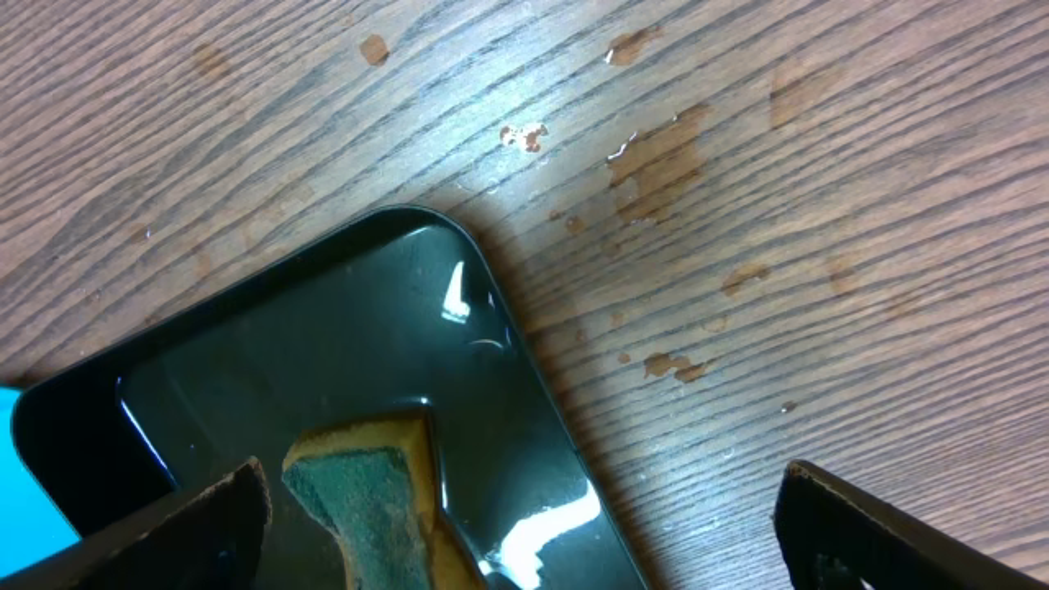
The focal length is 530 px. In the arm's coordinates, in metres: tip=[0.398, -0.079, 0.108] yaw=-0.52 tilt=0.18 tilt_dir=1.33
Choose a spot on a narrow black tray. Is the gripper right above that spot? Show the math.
Narrow black tray: pixel (328, 361)
Spot straight below the gripper: (535, 307)
Offset right in the image ≈ -0.083 m
Offset up in the image ≈ -0.024 m
Image right, in the arm's axes = (cos(yaw), sin(yaw)) = (cos(-0.52), sin(-0.52)) = (0.868, -0.497)
Image up, in the arm's axes = (-sin(yaw), cos(yaw)) = (0.497, 0.868)
Move = offset right × image right + offset up × image up = -0.083 × (0.868, -0.497) + (-0.024) × (0.497, 0.868) = (-0.084, 0.020) m
New position = tip + move = (0.398, -0.079) + (-0.084, 0.020) = (0.314, -0.059) m
Distance to move = √((-0.084)² + 0.020²) = 0.086 m
Lined up (within 0.02 m)? 0.086 ≥ 0.02, so no
